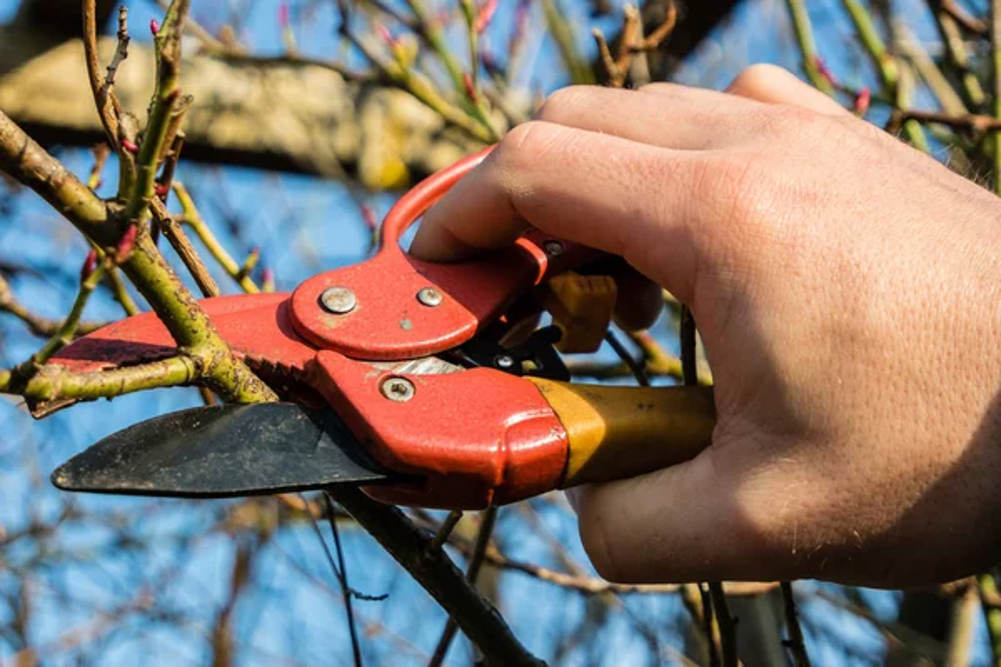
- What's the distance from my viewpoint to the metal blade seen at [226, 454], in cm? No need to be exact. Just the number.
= 37
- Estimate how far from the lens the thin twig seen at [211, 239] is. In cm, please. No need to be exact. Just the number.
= 51
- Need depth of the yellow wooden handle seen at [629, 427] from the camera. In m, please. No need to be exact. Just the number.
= 0.40
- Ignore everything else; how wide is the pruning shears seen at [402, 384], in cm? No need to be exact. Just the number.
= 7
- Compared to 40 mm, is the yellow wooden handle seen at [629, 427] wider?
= No.
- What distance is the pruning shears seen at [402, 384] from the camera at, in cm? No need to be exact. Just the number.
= 40
